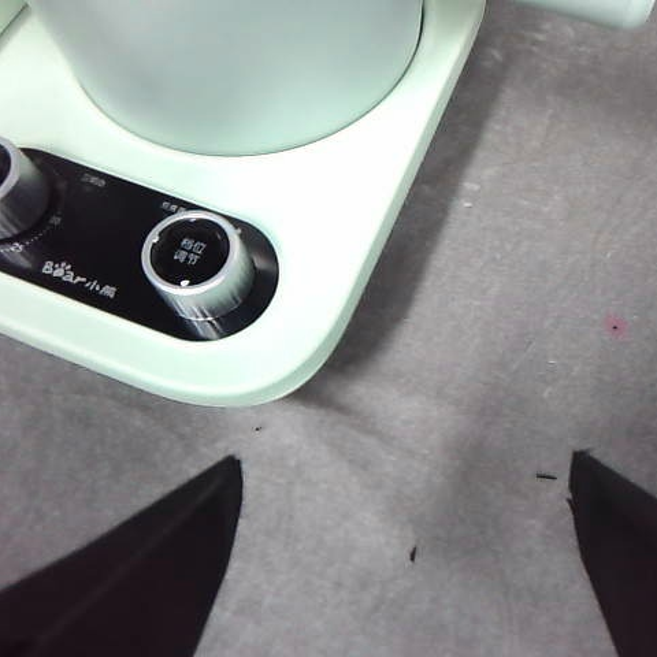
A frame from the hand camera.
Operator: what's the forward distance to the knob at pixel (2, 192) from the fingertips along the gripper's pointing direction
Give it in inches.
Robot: About 4.5 inches.
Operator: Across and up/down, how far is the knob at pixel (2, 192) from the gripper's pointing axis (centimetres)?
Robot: Left: 14.0 centimetres, up: 3.8 centimetres.
